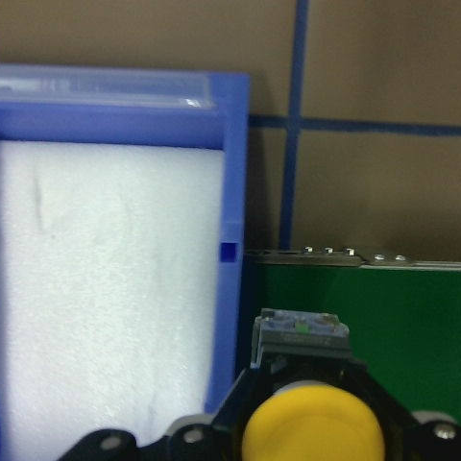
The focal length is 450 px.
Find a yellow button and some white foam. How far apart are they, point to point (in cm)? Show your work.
Yellow button: at (315, 423), depth: about 11.9 cm
White foam: at (104, 230), depth: about 35.0 cm
Gap across the image: about 15.2 cm
Depth gap = 35.0 - 11.9 = 23.1 cm
Total distance = sqrt(gap across the image^2 + depth gap^2) = sqrt(15.2^2 + 23.1^2) = 27.7 cm
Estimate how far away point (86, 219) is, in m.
0.35
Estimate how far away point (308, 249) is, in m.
0.35
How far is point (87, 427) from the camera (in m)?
0.37
